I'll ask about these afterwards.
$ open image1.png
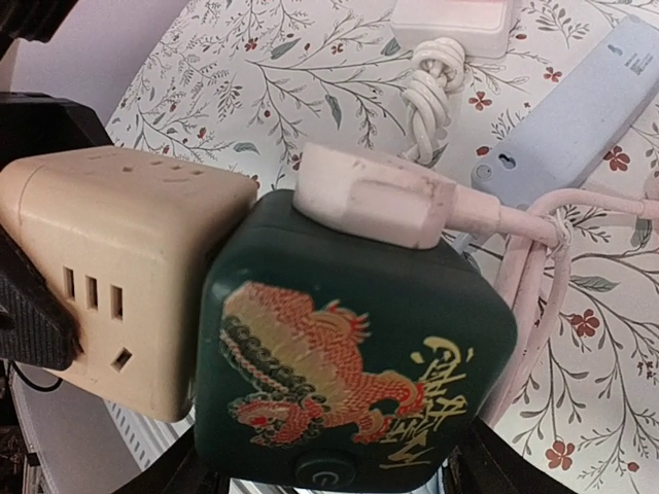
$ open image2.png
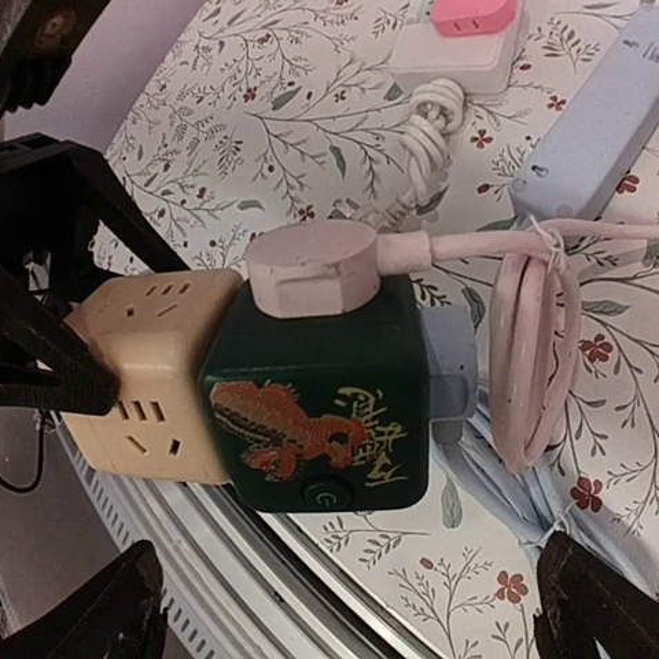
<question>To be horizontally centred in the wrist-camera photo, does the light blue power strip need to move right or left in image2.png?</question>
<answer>left</answer>
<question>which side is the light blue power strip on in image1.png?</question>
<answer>right</answer>
